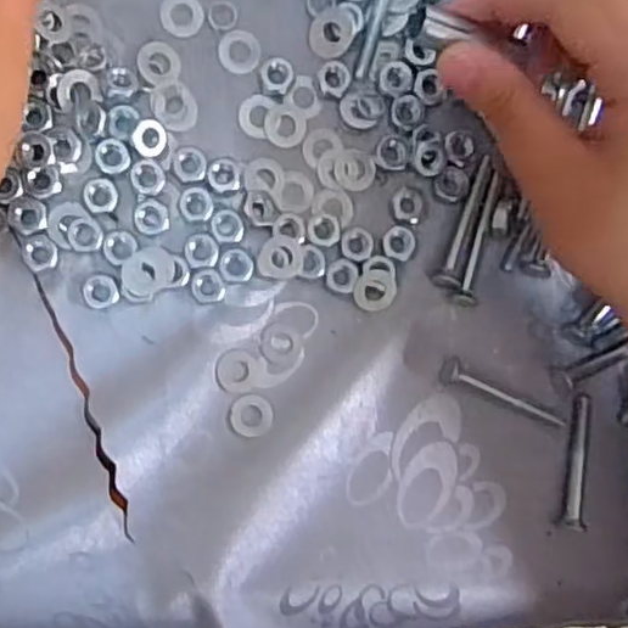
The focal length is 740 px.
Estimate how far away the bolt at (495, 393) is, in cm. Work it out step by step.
Edges: (440, 370), (565, 422)
Physical size ~ 5.5 cm
Size in pixels = sqrt((565 - 440)**2 + (422 - 370)**2) = 135 px
Depth = focal length * physical size / size in pixels = 740 * 5.5 / 135 = 30.1 cm
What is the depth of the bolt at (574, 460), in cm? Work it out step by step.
Edges: (579, 391), (571, 529)
Physical size ~ 5.6 cm
Size in pixels = sqrt((579 - 571)**2 + (529 - 391)**2) = 138 px
Depth = focal length * physical size / size in pixels = 740 * 5.6 / 138 = 30.0 cm
